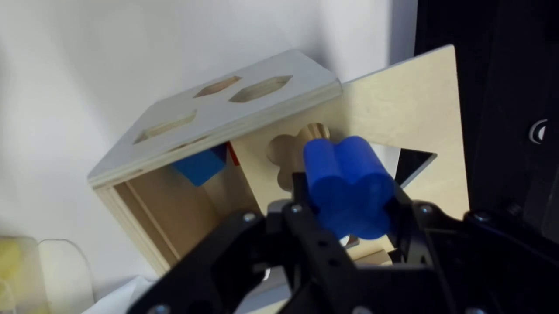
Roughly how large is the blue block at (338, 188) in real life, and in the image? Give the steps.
True span ≈ 3.7 cm
Edge pixels: (309, 191), (393, 185)
Span in pixels = sqrt((393 - 309)^2 + (191 - 185)^2) = 84 px
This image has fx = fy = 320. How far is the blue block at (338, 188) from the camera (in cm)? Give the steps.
Depth = focal length * true span / span in pixels = 320 * 3.7 / 84 = 14.1 cm
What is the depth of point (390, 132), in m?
0.189
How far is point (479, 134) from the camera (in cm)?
120.2
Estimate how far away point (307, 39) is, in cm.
28.8
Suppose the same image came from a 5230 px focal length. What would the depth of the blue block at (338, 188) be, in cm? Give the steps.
Depth = focal length * true span / span in pixels = 5230 * 3.7 / 84 = 230.4 cm
